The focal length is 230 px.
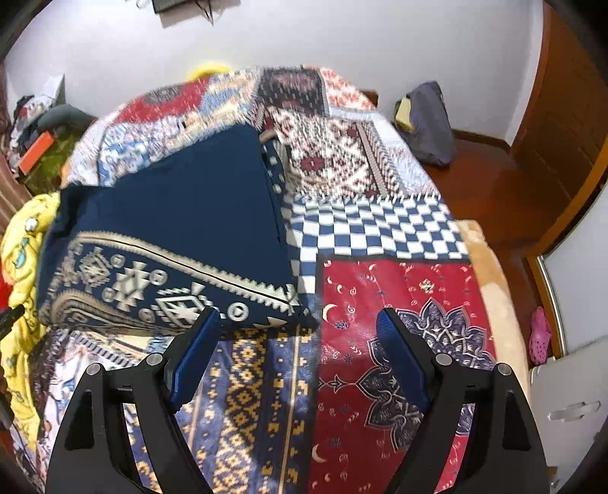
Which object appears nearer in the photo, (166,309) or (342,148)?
(166,309)

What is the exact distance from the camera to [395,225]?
22.9 cm

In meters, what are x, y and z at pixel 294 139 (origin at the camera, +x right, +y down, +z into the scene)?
(-0.003, -0.179, 0.347)

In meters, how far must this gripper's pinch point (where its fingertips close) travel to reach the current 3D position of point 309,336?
0.045

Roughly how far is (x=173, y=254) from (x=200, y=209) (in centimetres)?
4.4

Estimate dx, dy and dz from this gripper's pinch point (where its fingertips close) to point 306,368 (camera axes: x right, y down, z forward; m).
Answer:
(0.006, 0.046, 0.022)

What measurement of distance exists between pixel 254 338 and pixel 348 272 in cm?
9.3

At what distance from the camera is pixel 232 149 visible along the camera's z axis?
211mm

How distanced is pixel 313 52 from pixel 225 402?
1318 mm

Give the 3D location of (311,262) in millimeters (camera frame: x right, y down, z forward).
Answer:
(13, 9, 199)

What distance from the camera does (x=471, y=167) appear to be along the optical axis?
105.4 centimetres

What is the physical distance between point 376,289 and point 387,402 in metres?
0.090

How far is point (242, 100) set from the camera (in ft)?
1.113

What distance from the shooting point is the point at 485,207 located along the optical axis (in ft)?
2.924

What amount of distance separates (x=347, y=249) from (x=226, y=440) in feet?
0.607

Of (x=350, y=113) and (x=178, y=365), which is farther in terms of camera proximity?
(x=350, y=113)

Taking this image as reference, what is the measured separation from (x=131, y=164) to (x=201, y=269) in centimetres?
40.4

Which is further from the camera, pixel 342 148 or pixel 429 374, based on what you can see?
pixel 342 148

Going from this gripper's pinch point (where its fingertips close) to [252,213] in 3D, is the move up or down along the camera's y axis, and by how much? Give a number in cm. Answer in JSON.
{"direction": "up", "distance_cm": 6.6}

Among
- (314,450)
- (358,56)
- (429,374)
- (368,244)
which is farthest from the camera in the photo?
(358,56)

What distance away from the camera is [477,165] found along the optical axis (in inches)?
41.84

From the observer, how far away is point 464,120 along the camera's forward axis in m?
1.099

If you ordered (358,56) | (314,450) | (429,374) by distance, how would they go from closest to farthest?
(429,374)
(314,450)
(358,56)

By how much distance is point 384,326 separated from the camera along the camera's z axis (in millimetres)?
102

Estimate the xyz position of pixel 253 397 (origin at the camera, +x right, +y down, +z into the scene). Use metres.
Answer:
(-0.031, 0.104, 0.142)

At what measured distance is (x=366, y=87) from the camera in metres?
1.020

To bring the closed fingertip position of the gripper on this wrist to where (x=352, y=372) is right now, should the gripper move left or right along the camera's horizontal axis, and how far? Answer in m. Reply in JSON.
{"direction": "right", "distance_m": 0.038}
